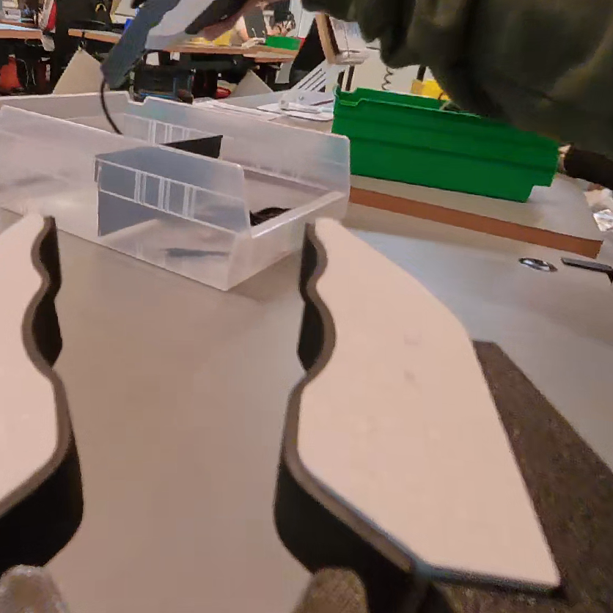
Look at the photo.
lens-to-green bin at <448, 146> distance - 81.8 centimetres
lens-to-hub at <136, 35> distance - 49.5 centimetres
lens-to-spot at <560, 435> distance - 8.5 centimetres
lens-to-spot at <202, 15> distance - 44.8 centimetres
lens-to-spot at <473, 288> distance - 56.0 centimetres
